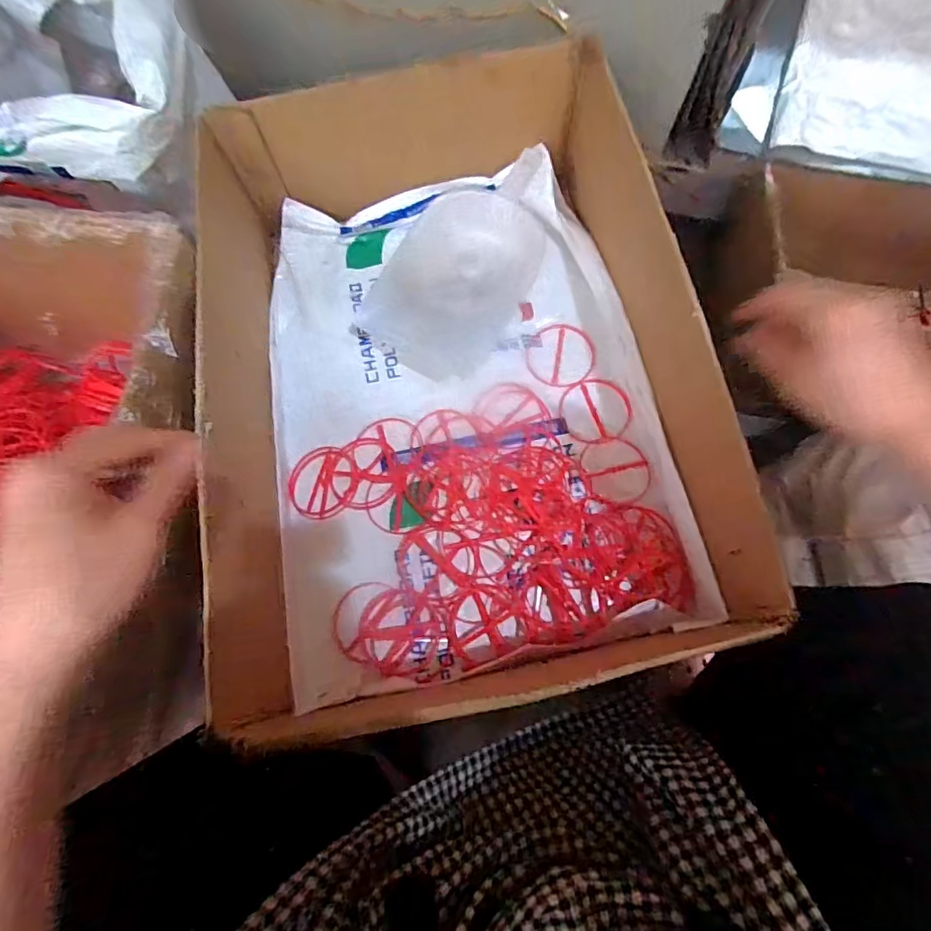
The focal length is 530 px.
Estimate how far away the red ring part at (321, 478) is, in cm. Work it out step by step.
Edge pixels: (323, 447), (323, 520)
Physical size ≈ 8.2 cm
Size in pixels = 520 − 447 = 73 px
Distance = focal length × physical size ÷ size in pixels = 530 × 8.2 ÷ 73 = 59.5 cm
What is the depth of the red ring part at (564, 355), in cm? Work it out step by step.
Edge pixels: (525, 355), (595, 355)
Physical size ≈ 8.5 cm
Size in pixels = 595 − 525 = 70 px
Distance = focal length × physical size ÷ size in pixels = 530 × 8.5 ÷ 70 = 64.4 cm
